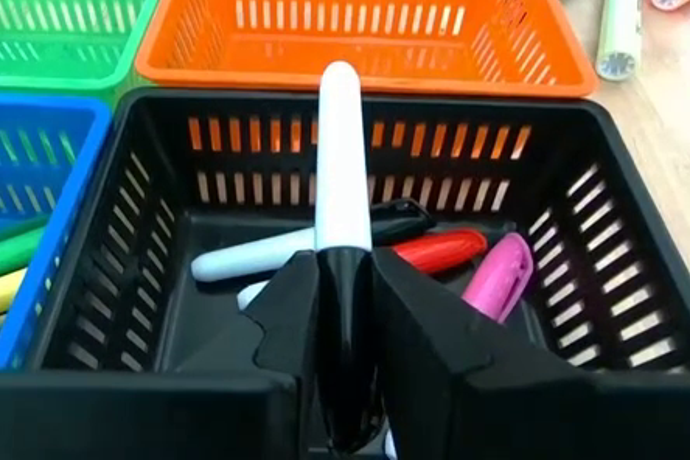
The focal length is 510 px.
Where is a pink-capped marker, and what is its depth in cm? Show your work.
Pixel: (498, 283)
Edge pixels: (481, 262), (524, 287)
Apparent size = sqrt((524 - 481)^2 + (287 - 262)^2) = 50 px
Physical size: about 1.7 cm
Distance from the camera = focal length * physical size / apparent size = 510 * 1.7 / 50 = 17.3 cm
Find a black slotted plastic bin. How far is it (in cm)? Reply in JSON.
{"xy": [512, 165], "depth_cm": 17.3}
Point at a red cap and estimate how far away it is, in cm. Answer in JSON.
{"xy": [439, 250], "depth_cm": 17.3}
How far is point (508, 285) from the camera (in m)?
0.17
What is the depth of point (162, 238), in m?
0.17
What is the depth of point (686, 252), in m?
0.19
